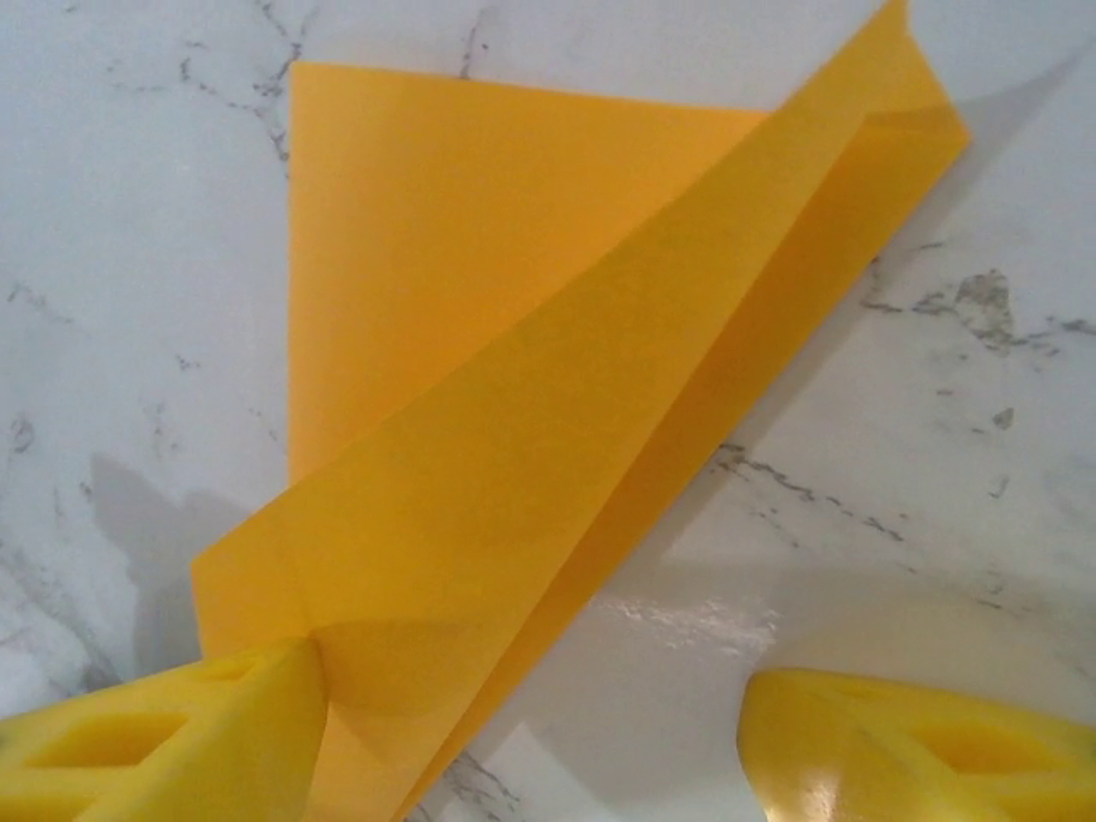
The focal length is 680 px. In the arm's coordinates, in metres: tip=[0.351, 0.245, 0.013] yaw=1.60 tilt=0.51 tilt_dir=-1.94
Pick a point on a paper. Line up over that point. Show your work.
Paper: at (516, 428)
Spot straight below the gripper: (578, 646)
Error right in the picture ≈ -0.002 m
Error up in the picture ≈ 0.037 m
Picture right, in the arm's axes = (cos(yaw), sin(yaw)) = (cos(1.60), sin(1.60)) = (-0.029, 1.000)
Picture up, in the arm's axes = (-sin(yaw), cos(yaw)) = (-1.000, -0.029)
Move = error right × picture right + error up × picture up = -0.002 × (-0.029, 1.000) + 0.037 × (-1.000, -0.029) = (-0.037, -0.003) m
Goal = tip + move = (0.351, 0.245) + (-0.037, -0.003) = (0.314, 0.242) m
Distance to move = √((-0.037)² + (-0.003)²) = 0.037 m
Lined up already (within 0.02 m)? 0.037 ≥ 0.02, so no
